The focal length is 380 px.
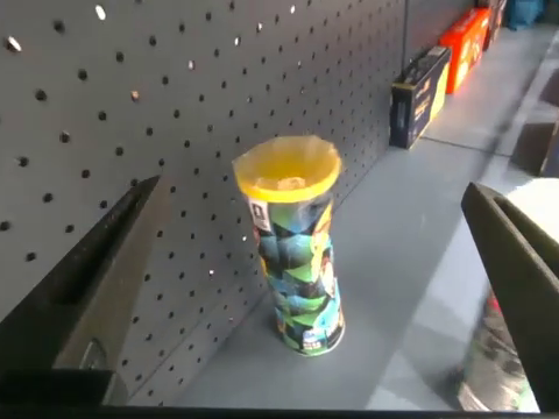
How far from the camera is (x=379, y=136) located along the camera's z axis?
0.570 metres

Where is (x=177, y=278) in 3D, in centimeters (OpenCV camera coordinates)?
(-8.4, 5.8, 31.6)

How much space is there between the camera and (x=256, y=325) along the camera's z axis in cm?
40.0

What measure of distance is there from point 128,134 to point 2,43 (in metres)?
0.078

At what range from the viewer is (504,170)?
54.5cm

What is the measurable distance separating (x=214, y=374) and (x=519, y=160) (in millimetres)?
516

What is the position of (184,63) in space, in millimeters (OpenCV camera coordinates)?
(-64, -99, 259)

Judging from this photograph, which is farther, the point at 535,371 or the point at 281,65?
the point at 281,65

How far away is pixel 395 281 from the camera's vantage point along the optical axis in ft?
1.382

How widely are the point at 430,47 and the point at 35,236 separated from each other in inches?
25.70

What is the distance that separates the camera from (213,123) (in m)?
0.298

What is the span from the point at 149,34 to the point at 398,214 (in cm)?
37.2

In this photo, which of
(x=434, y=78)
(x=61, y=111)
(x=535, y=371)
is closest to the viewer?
(x=535, y=371)

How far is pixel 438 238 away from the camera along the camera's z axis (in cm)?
46.4

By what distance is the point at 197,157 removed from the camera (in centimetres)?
29.5

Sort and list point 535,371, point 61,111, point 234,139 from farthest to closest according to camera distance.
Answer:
point 234,139
point 61,111
point 535,371

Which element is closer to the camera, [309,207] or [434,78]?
[309,207]

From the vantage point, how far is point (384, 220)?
0.491m

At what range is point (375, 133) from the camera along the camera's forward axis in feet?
1.822

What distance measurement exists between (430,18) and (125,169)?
569mm

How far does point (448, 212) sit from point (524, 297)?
43.4 centimetres

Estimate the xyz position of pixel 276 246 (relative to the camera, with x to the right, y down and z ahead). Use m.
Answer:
(-0.002, 0.026, 0.265)

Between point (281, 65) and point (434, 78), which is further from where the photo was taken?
point (434, 78)
